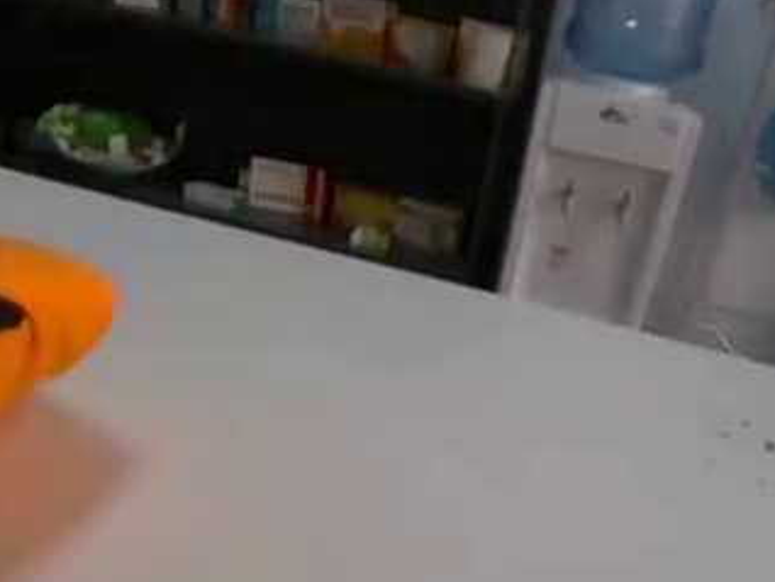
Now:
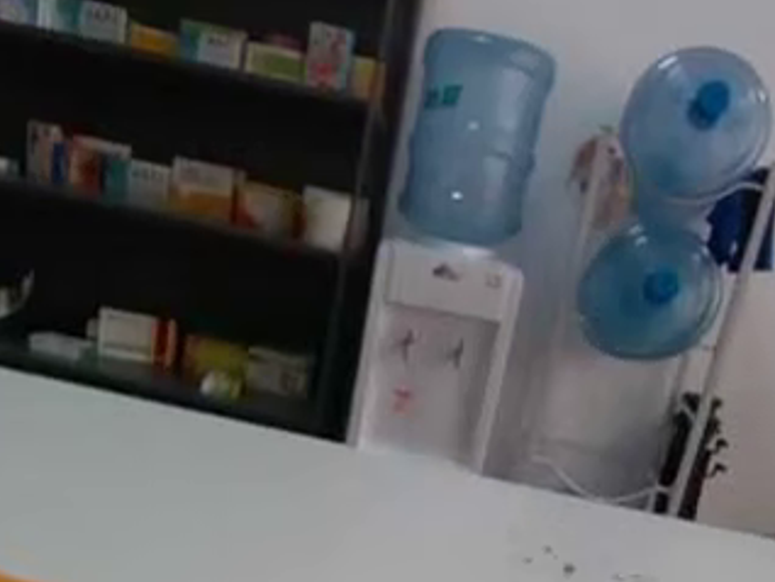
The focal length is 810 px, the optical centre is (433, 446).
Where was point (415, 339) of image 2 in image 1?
[576, 190]
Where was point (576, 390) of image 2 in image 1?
[748, 253]
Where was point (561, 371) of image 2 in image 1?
[734, 231]
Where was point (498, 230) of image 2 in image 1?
[677, 64]
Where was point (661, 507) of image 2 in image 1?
out of view
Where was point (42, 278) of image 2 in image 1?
[195, 126]
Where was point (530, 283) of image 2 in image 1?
[708, 129]
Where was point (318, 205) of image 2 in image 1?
[476, 40]
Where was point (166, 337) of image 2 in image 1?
[316, 187]
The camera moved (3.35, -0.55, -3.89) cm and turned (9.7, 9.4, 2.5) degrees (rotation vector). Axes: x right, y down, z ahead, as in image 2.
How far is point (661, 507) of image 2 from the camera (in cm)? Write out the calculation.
Match in image 1: out of view, so can't triangulate
Estimated depth: about 186.9 cm
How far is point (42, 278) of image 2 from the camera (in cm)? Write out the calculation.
Match in image 1: (195, 126)
Lens distortion: small
Corrected for the turn = (195, 126) rotated by (-9.7, -9.4, -2.5) degrees = (47, 275)
Shift in x = 47 - 42 = 5 px, too small to triangulate
Estimated depth: about 201.5 cm
